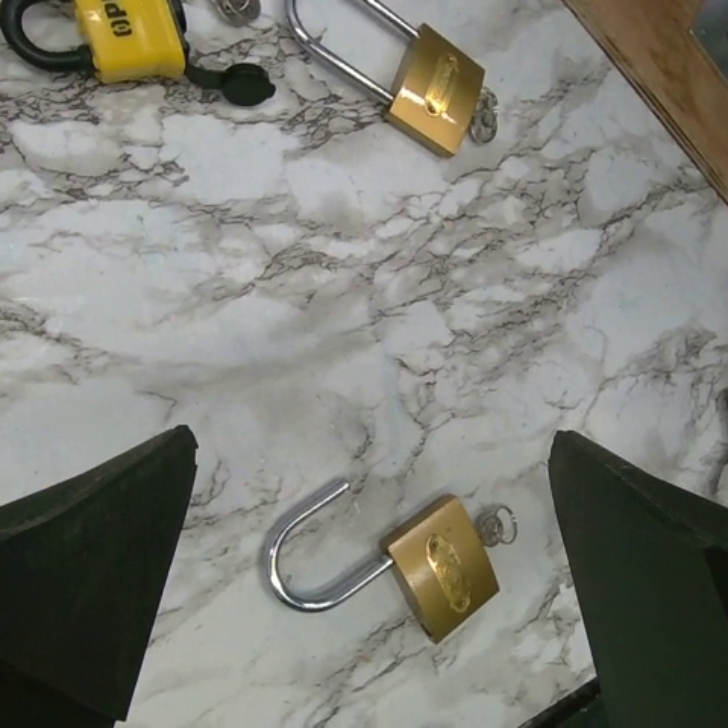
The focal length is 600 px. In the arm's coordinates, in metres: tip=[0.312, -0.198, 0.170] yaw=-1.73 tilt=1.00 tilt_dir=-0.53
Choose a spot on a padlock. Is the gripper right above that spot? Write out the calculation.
Padlock: pixel (439, 560)
Where the gripper would land: (225, 420)
Error right in the picture ≈ 0.111 m
Error up in the picture ≈ -0.079 m
Picture right, in the arm's axes = (cos(yaw), sin(yaw)) = (cos(-1.73), sin(-1.73)) = (-0.159, -0.987)
Picture up, in the arm's axes = (-sin(yaw), cos(yaw)) = (0.987, -0.159)
Move = error right * picture right + error up * picture up = 0.111 * (-0.159, -0.987) + (-0.079) * (0.987, -0.159) = (-0.096, -0.097) m
Goal = tip + move = (0.312, -0.198) + (-0.096, -0.097) = (0.216, -0.295) m
Distance to move = sqrt((-0.096)^2 + (-0.097)^2) = 0.136 m
Lined up (within 0.02 m)? 0.136 >= 0.02, so no
